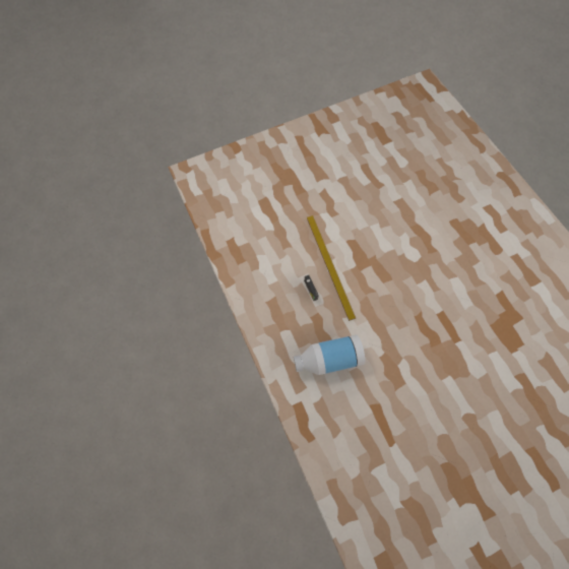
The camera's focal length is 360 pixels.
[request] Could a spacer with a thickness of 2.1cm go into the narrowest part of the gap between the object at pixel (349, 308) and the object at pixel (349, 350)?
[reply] Yes
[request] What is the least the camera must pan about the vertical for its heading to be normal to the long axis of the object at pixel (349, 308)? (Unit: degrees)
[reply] 71
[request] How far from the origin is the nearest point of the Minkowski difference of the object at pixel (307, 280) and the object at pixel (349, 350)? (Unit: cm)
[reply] 9.3
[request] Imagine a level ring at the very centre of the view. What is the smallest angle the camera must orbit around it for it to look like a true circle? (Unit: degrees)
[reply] 20
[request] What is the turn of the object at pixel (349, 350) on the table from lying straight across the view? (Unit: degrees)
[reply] 12
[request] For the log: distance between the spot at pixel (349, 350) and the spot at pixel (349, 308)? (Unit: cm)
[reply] 11.1
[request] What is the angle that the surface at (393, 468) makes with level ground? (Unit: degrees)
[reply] 0
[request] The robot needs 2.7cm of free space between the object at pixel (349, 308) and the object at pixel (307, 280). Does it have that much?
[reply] Yes
